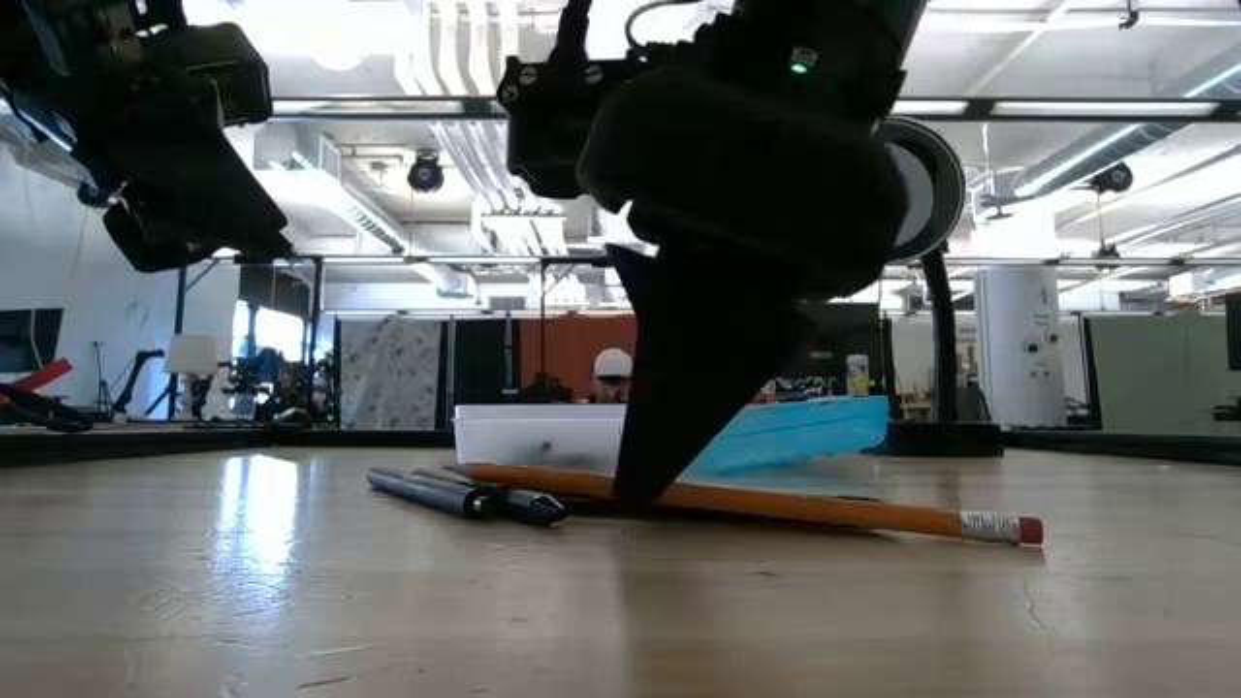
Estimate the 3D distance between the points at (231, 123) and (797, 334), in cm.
38.3
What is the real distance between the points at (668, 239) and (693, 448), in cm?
6.1
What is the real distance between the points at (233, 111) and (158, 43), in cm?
5.3
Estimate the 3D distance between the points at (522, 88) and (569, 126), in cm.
1.9
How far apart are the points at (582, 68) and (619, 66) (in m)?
0.012
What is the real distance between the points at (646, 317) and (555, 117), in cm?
6.3
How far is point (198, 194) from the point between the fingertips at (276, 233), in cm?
3.7
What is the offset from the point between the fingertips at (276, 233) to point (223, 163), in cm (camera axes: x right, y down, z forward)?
-1.8, -3.2, -1.6
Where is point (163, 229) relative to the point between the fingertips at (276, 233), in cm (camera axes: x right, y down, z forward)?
-6.4, -0.3, 0.7
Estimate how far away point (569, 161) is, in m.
0.200
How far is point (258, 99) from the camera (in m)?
0.384
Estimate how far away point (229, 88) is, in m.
0.367
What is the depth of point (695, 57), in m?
0.183
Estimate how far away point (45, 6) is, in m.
0.245
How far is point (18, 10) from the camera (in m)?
0.311
